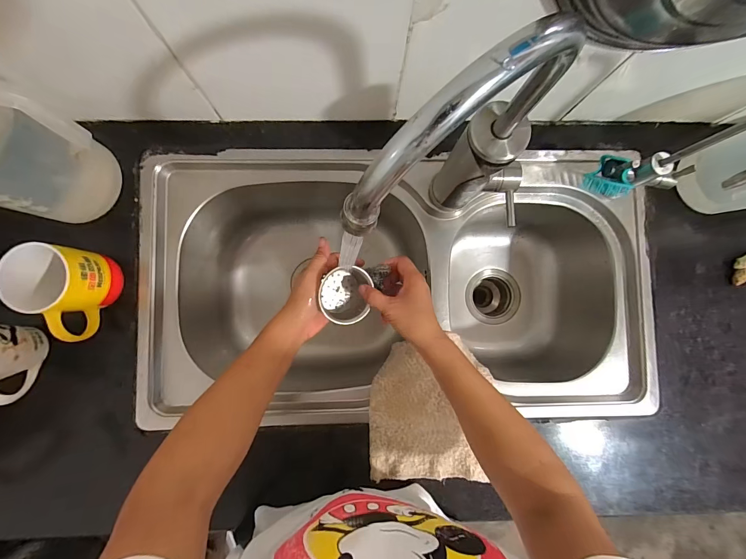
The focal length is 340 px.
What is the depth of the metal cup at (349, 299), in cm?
45.7
